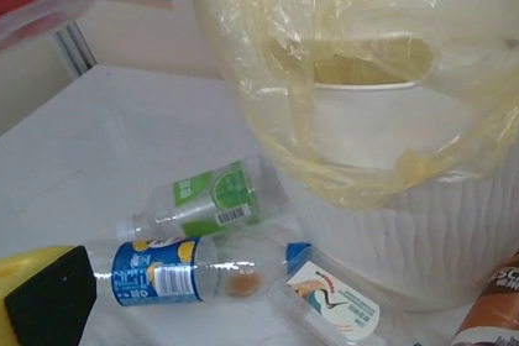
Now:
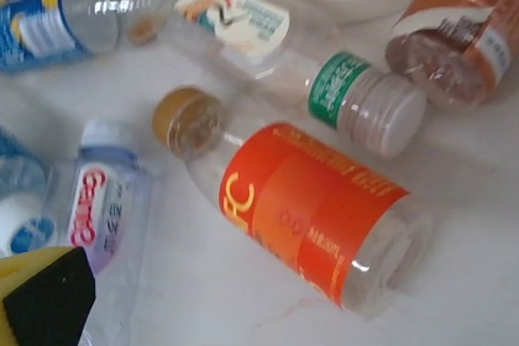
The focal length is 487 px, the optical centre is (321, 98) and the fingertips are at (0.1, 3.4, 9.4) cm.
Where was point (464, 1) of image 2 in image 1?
[511, 324]
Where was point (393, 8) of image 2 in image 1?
[448, 305]
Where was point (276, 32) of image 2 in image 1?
[369, 321]
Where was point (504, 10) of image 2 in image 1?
out of view
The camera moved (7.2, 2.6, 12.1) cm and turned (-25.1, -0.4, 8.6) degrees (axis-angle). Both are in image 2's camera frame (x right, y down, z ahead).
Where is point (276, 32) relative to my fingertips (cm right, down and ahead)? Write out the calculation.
In image 1: (369, 321)
Lens distortion: small
Without the rotation = (369, 321) rotated by (25.1, 0.4, -8.6) degrees = (383, 86)
Shift in x = 383 - 276 = 107 px
Pixels from centre = 383 - 321 = 62 px
Depth = (focal length * move right - pixels from centre * move ahead) / shift = (487 * 7.2 - 62 * 12.1) / 107 = (3506.4 - 750.2) / 107 = 2756.2 / 107 = 25.8 cm
Right of the camera = (x - centre x) * depth / focal length = (276 - 321) * 25.8 / 487 = -2.4 cm
Down from the camera = (y - centre y) * depth / focal length = (32 - 98) * 25.8 / 487 = -3.5 cm
From the fingertips = (right, down, depth) - fingertips = (-2.4, -3.5, 25.8) - (0.1, 3.4, 9.4) = (-2.5, -6.9, 16.4) cm
Between the fingers? no
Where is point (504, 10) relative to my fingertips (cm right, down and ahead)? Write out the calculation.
In image 1: out of view, so can't triangulate
Depth by eye ≈ 22.4 cm
Right of the camera = (x - centre x) * depth / focal length = (504 - 321) * 22.4 / 487 = 8.4 cm
Down from the camera = (y - centre y) * depth / focal length = (10 - 98) * 22.4 / 487 = -4.0 cm
From the fingertips = (right, down, depth) - fingertips = (8.4, -4.0, 22.4) - (0.1, 3.4, 9.4) = (8.3, -7.4, 13.0) cm
Between the fingers? no
